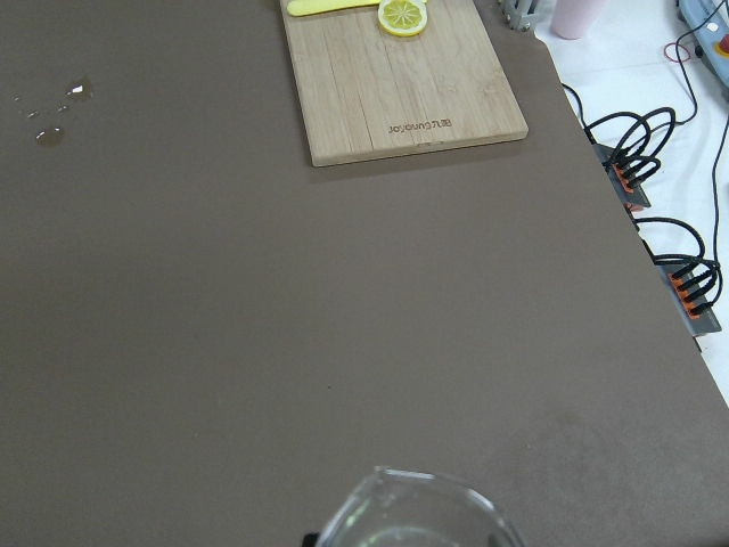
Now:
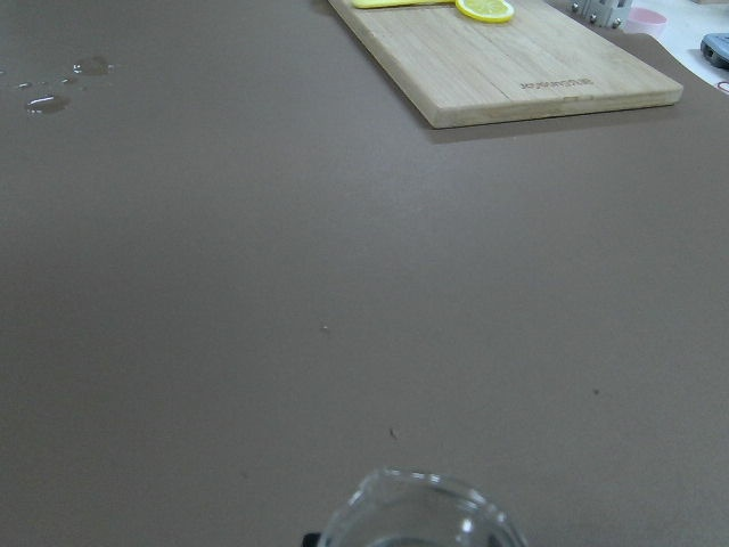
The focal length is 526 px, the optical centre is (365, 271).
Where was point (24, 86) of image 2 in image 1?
[32, 115]
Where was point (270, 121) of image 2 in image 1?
[199, 157]
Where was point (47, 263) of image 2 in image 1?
[56, 282]
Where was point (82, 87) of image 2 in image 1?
[74, 115]
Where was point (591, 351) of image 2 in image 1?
[341, 361]
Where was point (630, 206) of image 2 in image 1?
[423, 251]
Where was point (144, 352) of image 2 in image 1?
[104, 345]
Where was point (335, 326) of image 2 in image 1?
[204, 335]
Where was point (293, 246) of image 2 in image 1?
[193, 276]
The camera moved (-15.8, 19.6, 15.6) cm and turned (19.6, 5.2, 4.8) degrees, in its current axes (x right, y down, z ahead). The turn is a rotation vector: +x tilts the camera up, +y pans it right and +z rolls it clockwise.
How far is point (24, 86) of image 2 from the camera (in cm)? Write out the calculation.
In image 1: (32, 115)
Lens distortion: small
Corrected for the turn = (32, 115) rotated by (-19.6, -5.2, -4.8) degrees = (-31, 326)
Parallax in y = 326 - 86 = 240 px
Pixels from centre = 326 - 271 = 55 px
Depth = (focal length * move down - pixels from centre * move ahead) / parallax = (526 * 19.6 - 55 * 15.6) / 240 = (10309.6 - 858) / 240 = 9451.6 / 240 = 39.4 cm
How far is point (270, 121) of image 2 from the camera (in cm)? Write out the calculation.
In image 1: (199, 157)
Lens distortion: small
Corrected for the turn = (199, 157) rotated by (-19.6, -5.2, -4.8) degrees = (145, 355)
Parallax in y = 355 - 121 = 234 px
Pixels from centre = 355 - 271 = 84 px
Depth = (focal length * move down - pixels from centre * move ahead) / parallax = (526 * 19.6 - 84 * 15.6) / 234 = (10309.6 - 1310.4) / 234 = 8999.2 / 234 = 38.5 cm
